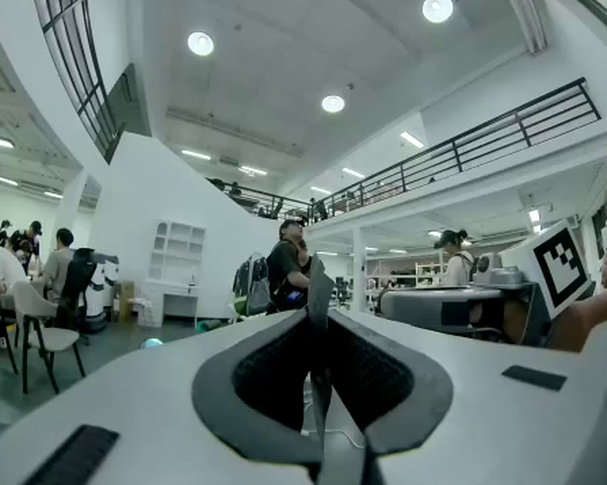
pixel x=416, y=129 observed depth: 5.93 metres
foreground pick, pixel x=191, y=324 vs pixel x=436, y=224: Pixel x=191, y=324
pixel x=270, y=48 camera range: 3.80 metres
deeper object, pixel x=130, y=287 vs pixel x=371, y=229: Pixel x=371, y=229
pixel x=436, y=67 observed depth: 3.49 metres
